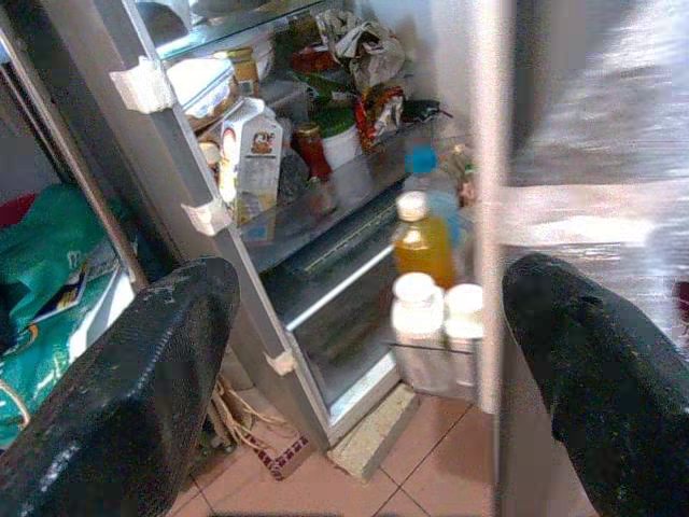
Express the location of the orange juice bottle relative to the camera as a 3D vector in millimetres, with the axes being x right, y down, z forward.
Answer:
(82, -22, 494)
